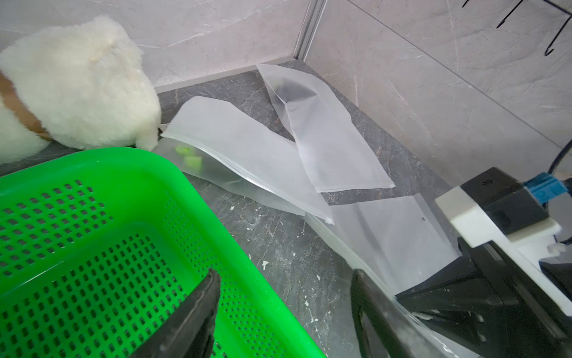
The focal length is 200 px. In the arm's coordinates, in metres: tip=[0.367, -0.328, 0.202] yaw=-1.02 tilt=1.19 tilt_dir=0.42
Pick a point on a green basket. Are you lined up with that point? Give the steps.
Green basket: pixel (114, 237)
Going straight down, the gripper lands at: (247, 315)
Error right in the picture ≈ -0.155 m
Error up in the picture ≈ 0.072 m
Picture right, in the arm's axes = (cos(yaw), sin(yaw)) = (cos(-1.02), sin(-1.02)) = (0.523, -0.852)
Picture up, in the arm's axes = (-sin(yaw), cos(yaw)) = (0.852, 0.523)
Move = error right × picture right + error up × picture up = -0.155 × (0.523, -0.852) + 0.072 × (0.852, 0.523) = (-0.020, 0.170) m
Goal = tip + move = (0.367, -0.328) + (-0.020, 0.170) = (0.347, -0.158) m
Distance to move = √((-0.020)² + 0.170²) = 0.171 m
Lined up (within 0.02 m)? 0.171 ≥ 0.02, so no
